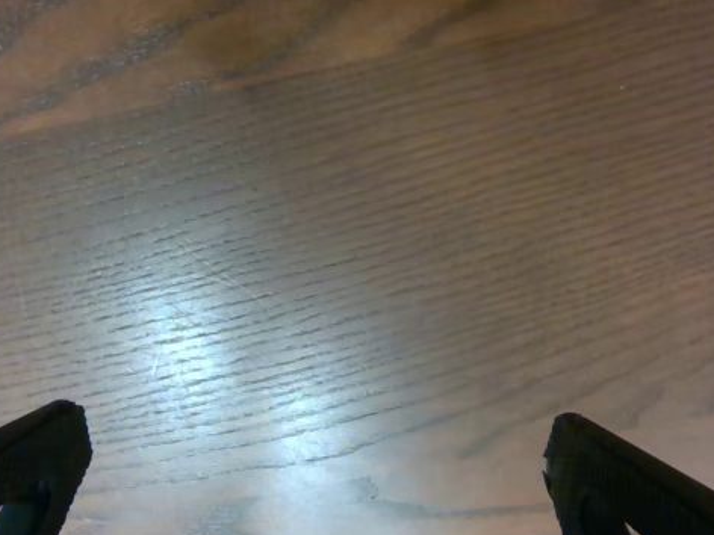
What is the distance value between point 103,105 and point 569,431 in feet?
0.539

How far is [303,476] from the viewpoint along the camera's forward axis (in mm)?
229

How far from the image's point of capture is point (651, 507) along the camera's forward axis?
0.072 metres

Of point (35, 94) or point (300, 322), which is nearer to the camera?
point (35, 94)

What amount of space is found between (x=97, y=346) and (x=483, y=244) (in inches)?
6.30

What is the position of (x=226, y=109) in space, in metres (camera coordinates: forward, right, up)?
(0.164, -0.045, 0.054)

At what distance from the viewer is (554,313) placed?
0.688 feet

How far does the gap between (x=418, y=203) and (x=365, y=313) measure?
1.93 inches

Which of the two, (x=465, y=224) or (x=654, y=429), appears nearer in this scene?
(x=465, y=224)

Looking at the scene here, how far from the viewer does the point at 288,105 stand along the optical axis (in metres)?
0.166

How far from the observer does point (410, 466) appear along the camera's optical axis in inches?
9.20

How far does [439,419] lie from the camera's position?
8.86 inches

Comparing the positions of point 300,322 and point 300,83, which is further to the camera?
point 300,322

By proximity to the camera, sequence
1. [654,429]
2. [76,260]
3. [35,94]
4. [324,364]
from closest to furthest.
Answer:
1. [35,94]
2. [76,260]
3. [324,364]
4. [654,429]

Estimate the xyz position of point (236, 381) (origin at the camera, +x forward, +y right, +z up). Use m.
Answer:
(0.206, -0.052, -0.049)

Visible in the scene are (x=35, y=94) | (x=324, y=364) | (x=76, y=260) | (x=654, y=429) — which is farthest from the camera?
(x=654, y=429)

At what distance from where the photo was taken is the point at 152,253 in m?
0.180

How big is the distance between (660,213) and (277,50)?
0.510 feet

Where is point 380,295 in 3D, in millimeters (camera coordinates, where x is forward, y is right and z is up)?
(198, 9, -11)

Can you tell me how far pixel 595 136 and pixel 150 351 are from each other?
0.621ft

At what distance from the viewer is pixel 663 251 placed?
8.05 inches

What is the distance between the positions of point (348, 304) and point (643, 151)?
0.122m

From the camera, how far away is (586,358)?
0.723 ft
